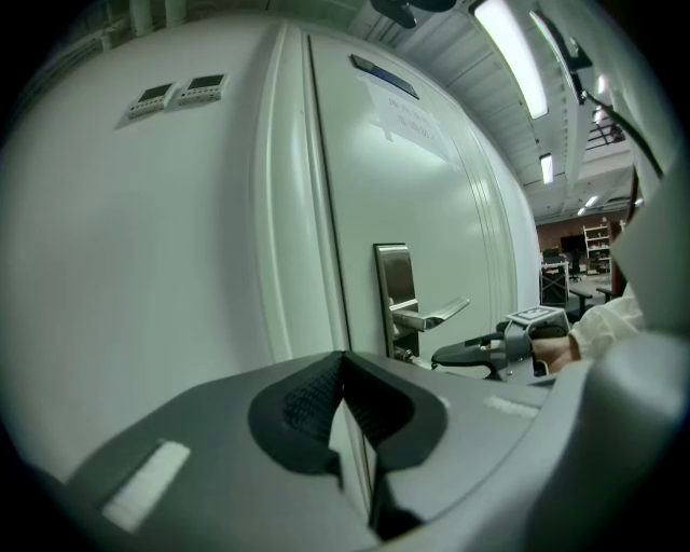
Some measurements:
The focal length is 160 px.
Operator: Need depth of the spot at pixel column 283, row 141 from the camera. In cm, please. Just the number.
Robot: 18.3
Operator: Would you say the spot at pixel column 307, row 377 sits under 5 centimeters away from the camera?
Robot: no
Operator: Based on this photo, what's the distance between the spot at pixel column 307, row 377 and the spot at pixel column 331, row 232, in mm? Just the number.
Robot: 190
